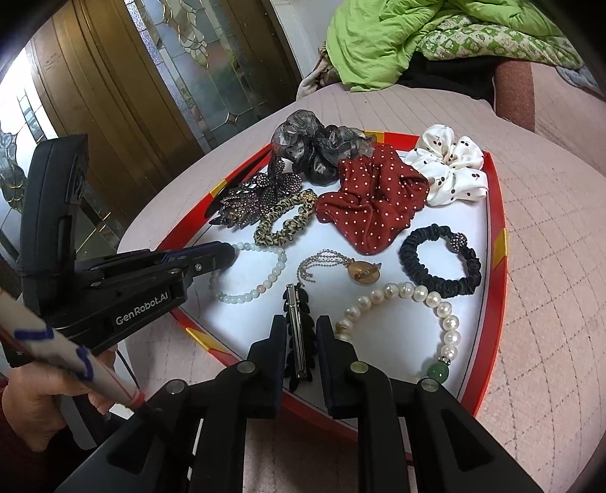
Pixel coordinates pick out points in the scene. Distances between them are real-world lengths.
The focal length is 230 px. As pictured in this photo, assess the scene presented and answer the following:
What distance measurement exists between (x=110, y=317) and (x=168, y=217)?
28.9 centimetres

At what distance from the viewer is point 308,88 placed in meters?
0.62

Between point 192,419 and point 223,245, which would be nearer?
point 192,419

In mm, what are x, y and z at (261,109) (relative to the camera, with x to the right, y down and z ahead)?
(-166, -663, 856)

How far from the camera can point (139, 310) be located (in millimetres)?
90

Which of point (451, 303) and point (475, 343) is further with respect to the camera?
point (451, 303)

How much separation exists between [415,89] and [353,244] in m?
0.52

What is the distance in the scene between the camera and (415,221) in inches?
6.40

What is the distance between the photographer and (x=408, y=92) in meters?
0.39

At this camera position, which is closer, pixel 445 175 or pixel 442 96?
pixel 445 175

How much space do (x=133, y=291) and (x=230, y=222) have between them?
0.12 metres

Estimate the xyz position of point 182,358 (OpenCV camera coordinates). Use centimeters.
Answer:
(-8.9, 7.5, 15.2)

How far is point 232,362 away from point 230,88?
3.285ft

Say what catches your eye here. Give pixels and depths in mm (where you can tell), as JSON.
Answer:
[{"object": "long black hair clip", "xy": [297, 333], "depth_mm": 122}, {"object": "pale green bead bracelet", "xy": [257, 280]}, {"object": "black hair tie", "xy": [439, 266]}, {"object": "pearl bracelet", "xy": [428, 303]}]

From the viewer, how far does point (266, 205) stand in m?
0.20

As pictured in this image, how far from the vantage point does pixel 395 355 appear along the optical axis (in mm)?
110

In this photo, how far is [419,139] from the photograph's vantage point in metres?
0.18

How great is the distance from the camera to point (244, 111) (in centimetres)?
81.5
